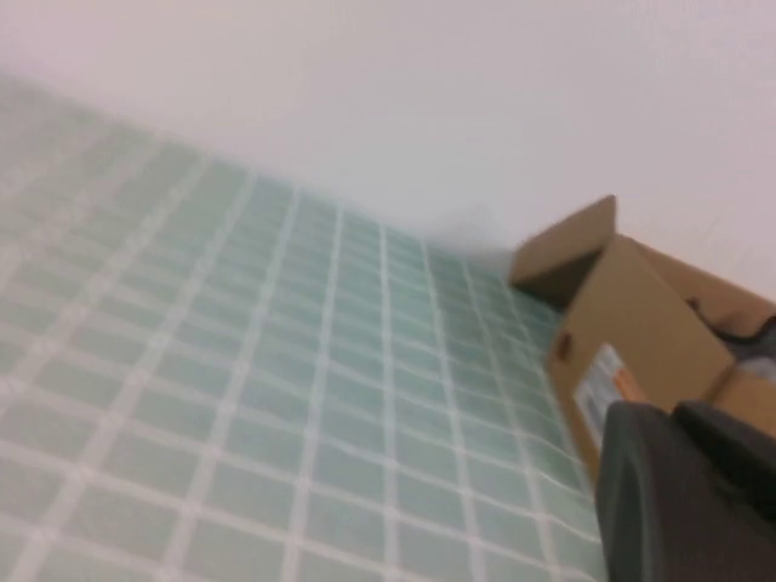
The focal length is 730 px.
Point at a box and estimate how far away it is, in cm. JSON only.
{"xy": [632, 332], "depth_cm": 51.6}
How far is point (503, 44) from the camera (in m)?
0.697
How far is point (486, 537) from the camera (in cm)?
40.5
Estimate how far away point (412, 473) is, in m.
0.428
